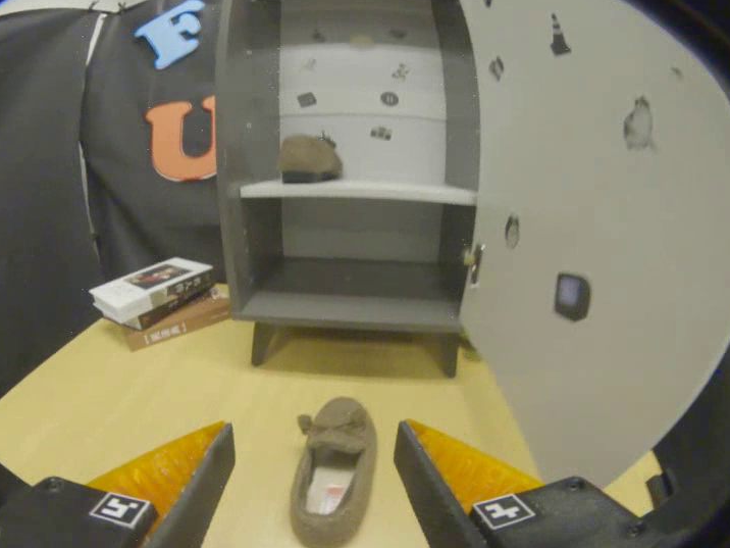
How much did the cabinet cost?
The photo can't tell us its price.
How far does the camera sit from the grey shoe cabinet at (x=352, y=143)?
roughly 0.633 metres
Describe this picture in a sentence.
A gripper with orange pads is poised around a brown slip-on shoe in front of a small open grey cabinet, with another shoe on its shelf and a stack of books or boxes to the left.
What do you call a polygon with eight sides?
An octagon
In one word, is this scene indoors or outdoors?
Indoors
